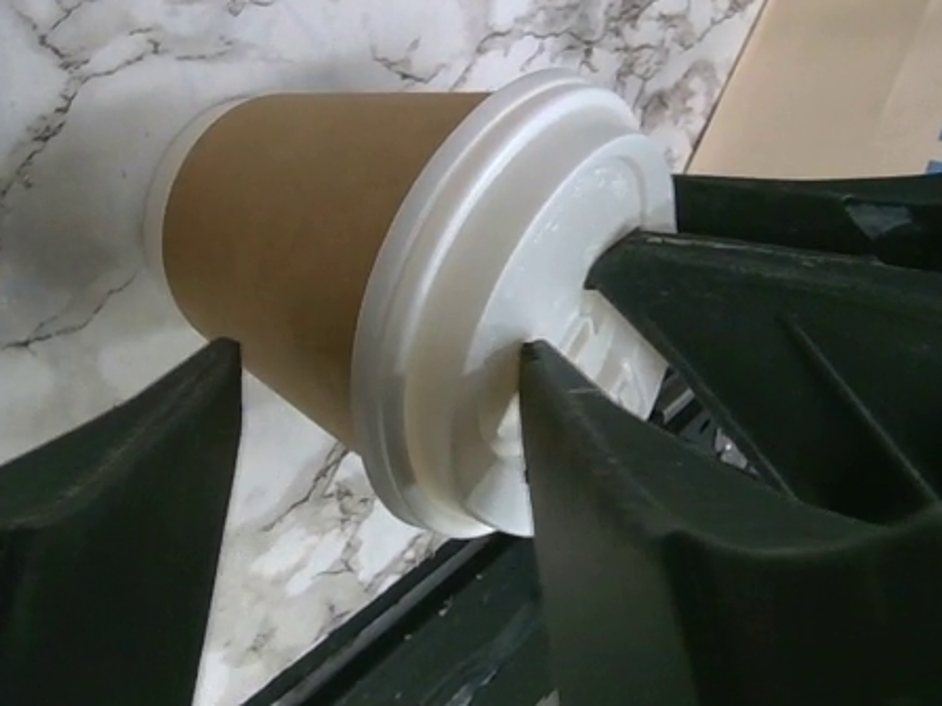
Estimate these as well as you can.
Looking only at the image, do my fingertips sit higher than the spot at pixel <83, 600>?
yes
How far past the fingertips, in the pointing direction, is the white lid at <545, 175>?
~1.5 centimeters
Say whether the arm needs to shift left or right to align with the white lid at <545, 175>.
right
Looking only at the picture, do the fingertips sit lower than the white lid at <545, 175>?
yes
